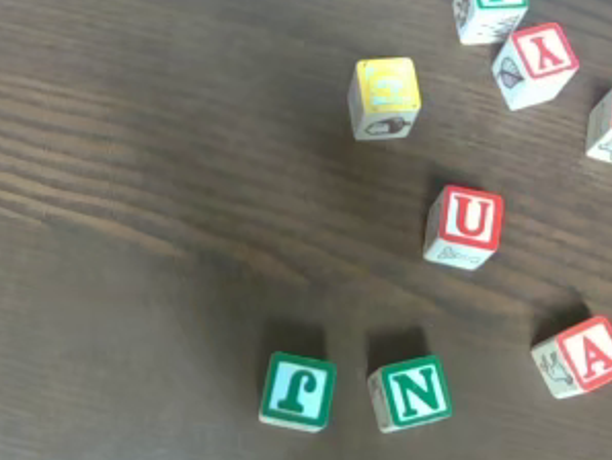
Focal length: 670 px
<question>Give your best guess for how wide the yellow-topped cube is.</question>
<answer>Around 3.7 cm</answer>
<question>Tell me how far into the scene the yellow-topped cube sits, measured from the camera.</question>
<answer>Around 34.6 cm</answer>
